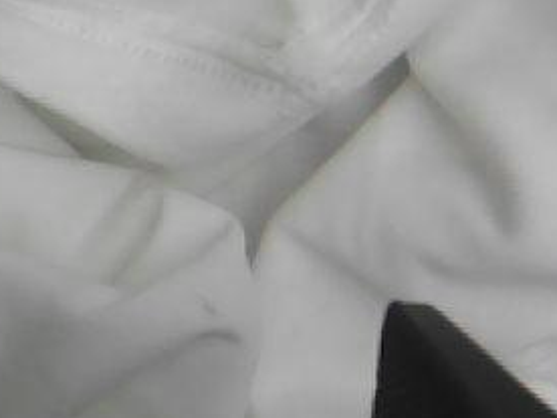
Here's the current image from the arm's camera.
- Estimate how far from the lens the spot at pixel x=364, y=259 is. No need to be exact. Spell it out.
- one hundred ninety millimetres
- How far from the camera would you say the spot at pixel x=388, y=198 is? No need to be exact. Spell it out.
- one hundred eighty-seven millimetres
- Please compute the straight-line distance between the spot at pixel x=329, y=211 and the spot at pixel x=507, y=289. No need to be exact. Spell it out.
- thirty-four millimetres
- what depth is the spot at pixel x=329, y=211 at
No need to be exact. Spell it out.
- one hundred ninety millimetres
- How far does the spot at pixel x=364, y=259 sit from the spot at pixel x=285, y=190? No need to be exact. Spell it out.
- twenty-two millimetres
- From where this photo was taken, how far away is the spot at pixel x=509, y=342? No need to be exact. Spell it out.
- one hundred ninety-three millimetres
